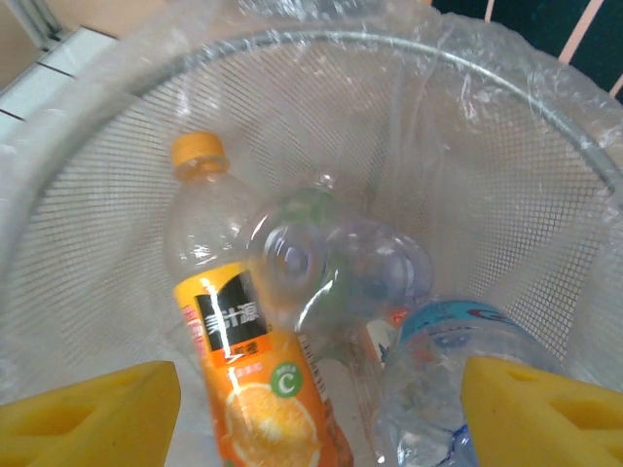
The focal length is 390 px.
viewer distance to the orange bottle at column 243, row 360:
17.7 centimeters
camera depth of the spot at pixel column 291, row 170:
26.1 centimeters
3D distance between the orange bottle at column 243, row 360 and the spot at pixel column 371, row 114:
15.7 centimeters
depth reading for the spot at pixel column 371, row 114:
23.1 centimeters
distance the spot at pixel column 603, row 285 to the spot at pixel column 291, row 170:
18.2 centimeters
